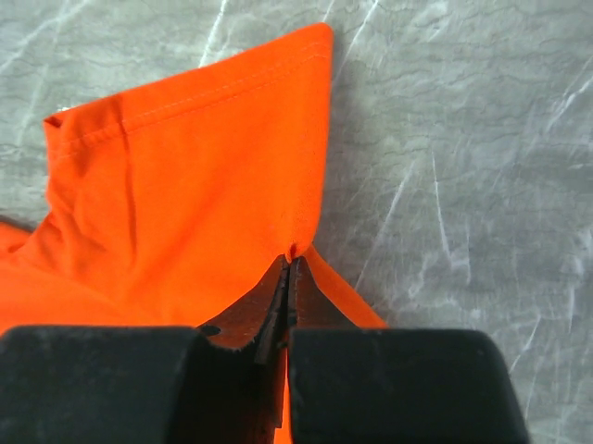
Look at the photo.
Of the spot at [43, 398] and the spot at [44, 302], which is a longer way from the camera?

spot at [44, 302]

The orange t-shirt seen at [185, 185] closer than 12 in to the lens?

Yes

What's the depth to the spot at [142, 43] in inches? Roughly is fine.

7

Report the depth value at the spot at [520, 137]. Measure in inches. Roughly is fine.

7

